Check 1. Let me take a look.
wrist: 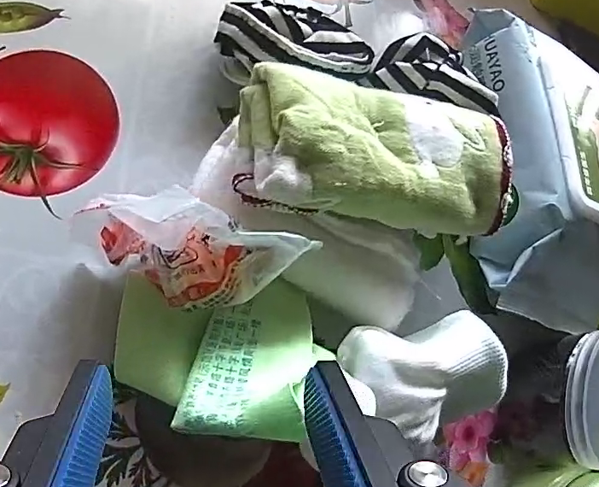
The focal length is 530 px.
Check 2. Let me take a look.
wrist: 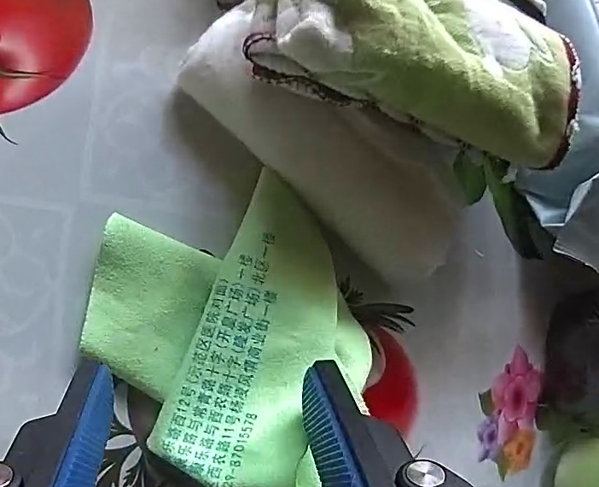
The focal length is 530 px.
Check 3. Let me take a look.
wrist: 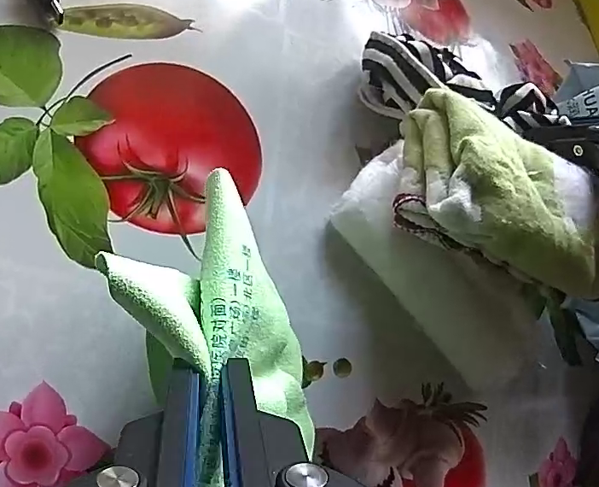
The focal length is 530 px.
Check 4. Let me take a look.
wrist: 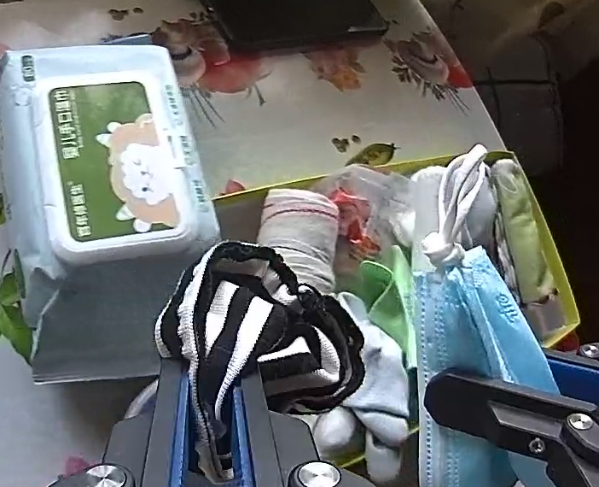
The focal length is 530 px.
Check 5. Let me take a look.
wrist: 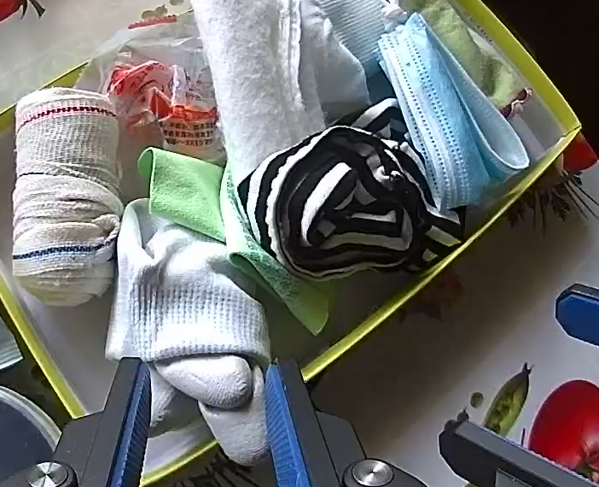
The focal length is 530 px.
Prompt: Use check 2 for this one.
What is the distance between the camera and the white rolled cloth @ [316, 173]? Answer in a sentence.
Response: The range from the camera to the white rolled cloth @ [316, 173] is 0.156 meters.

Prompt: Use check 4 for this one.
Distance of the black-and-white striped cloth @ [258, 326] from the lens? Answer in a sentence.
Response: Judging by eye, the black-and-white striped cloth @ [258, 326] is 0.120 meters from the camera.

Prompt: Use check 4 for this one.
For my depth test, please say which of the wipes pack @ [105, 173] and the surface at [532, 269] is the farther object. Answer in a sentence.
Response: Out of the wipes pack @ [105, 173] and the surface at [532, 269], the one further from the camera is the surface at [532, 269].

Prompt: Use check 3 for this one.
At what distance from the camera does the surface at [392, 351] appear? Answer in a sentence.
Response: The photo places the surface at [392, 351] at a depth of 0.204 meters.

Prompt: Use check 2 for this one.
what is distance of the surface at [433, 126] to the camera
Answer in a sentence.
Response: Judging by eye, the surface at [433, 126] is 0.153 meters from the camera.

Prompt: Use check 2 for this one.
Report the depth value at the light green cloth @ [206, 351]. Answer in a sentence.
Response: Seen from the camera, the light green cloth @ [206, 351] lies at a depth of 0.136 meters.

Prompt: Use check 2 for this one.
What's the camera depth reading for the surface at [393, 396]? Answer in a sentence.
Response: Relative to the camera, the surface at [393, 396] sits at a depth of 0.180 meters.

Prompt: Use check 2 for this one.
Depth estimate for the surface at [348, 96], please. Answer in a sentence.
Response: Seen from the camera, the surface at [348, 96] lies at a depth of 0.149 meters.

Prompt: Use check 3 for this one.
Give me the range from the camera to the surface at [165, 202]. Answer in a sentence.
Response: The z-distance from the camera to the surface at [165, 202] is 0.175 meters.

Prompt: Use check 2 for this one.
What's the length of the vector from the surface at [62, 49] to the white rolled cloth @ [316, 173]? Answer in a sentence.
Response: The straight-line distance between the surface at [62, 49] and the white rolled cloth @ [316, 173] is 0.087 meters.

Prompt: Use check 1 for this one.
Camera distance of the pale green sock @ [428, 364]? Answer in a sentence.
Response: From the lens, the pale green sock @ [428, 364] is about 0.183 meters away.

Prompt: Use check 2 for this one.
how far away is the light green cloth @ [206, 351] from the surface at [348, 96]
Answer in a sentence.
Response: The actual distance between the surface at [348, 96] and the light green cloth @ [206, 351] is close to 0.083 meters.

